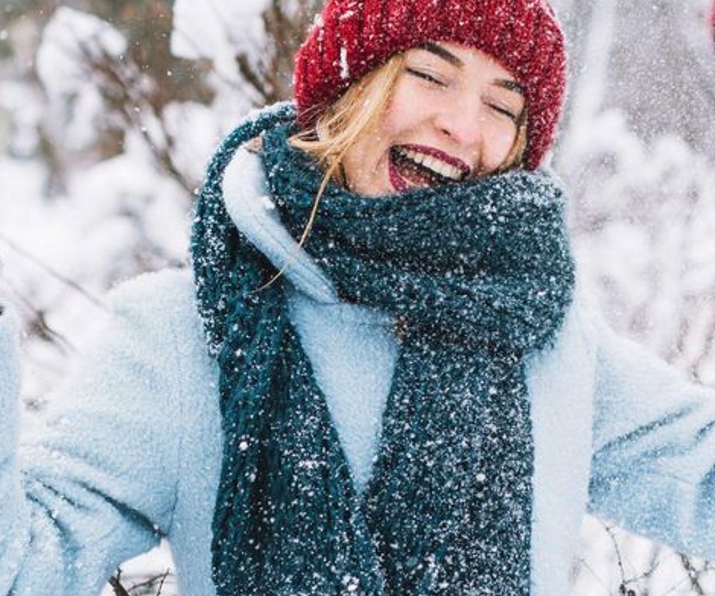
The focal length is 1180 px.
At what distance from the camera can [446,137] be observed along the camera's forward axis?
152cm

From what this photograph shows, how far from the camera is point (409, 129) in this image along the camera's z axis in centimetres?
152

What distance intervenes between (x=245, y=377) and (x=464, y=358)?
263 mm

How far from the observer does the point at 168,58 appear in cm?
341

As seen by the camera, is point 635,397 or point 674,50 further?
point 674,50

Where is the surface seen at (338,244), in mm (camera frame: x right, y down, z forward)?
(-22, -64, 1420)

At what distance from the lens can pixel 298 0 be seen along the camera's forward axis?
99.1 inches

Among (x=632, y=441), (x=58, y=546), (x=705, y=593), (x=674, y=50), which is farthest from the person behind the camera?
(x=674, y=50)

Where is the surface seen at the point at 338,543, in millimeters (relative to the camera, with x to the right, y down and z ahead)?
(-20, 268, 1289)

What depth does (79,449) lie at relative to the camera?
130 cm

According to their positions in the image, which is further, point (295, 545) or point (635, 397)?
point (635, 397)

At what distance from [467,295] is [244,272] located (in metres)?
0.26

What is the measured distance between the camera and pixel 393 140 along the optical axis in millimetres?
1521

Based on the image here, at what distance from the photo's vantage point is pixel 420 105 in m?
1.53

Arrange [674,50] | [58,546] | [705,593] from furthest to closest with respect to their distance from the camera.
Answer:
[674,50] > [705,593] > [58,546]

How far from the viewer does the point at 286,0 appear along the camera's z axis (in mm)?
2766

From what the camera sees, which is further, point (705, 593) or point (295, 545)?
point (705, 593)

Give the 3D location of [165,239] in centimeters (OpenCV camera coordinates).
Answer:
(-67, -21, 423)

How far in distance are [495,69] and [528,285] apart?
0.32 meters

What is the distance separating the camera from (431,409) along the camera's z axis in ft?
4.48

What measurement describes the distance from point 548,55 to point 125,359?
71 centimetres

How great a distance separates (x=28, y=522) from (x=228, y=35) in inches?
60.0

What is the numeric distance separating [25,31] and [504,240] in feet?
33.7
